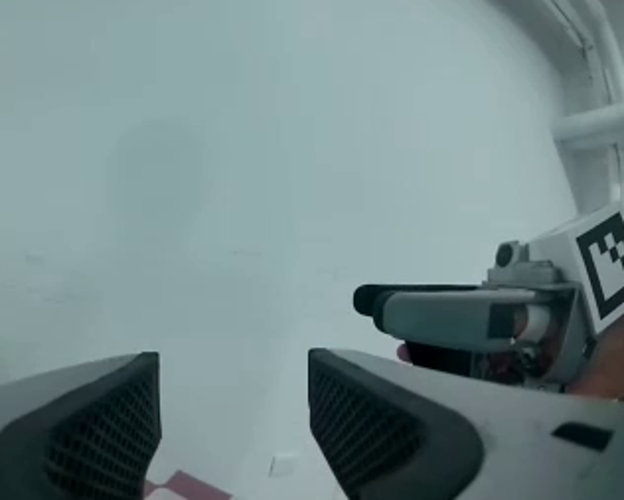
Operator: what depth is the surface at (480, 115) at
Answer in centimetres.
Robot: 120.8 cm.
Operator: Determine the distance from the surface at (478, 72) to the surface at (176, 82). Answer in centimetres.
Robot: 132.3 cm.
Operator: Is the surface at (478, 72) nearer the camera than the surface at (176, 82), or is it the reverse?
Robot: The surface at (176, 82).
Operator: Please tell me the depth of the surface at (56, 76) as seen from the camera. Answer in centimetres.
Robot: 51.3 cm.
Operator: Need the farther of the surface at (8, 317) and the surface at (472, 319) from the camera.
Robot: The surface at (8, 317).
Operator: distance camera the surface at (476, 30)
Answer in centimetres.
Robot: 121.4 cm.
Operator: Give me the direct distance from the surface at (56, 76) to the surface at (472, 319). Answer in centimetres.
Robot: 95.8 cm.
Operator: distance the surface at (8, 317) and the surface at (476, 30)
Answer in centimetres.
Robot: 216.2 cm.
